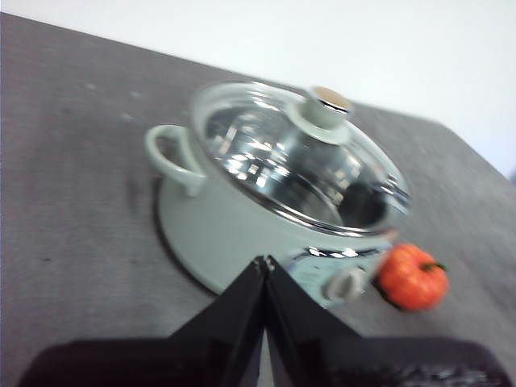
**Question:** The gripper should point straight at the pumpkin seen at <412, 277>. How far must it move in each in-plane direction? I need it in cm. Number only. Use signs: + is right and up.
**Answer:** 17.4, -17.2

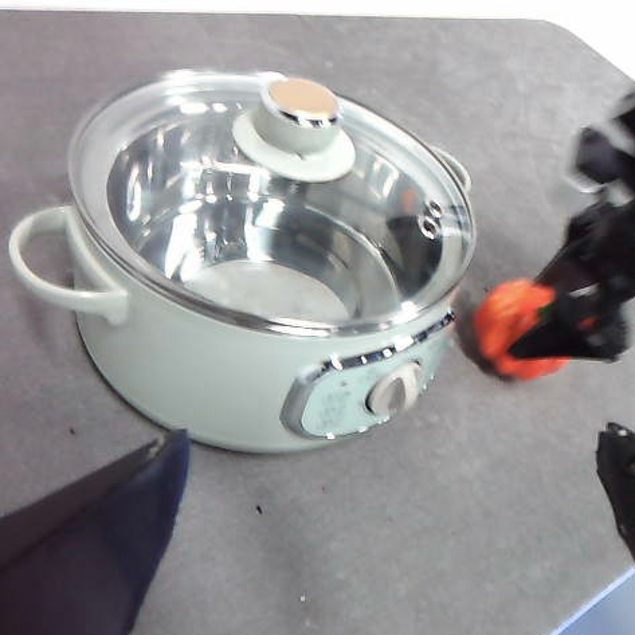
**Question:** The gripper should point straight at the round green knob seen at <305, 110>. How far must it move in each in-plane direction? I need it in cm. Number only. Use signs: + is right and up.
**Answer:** -5.0, 6.4

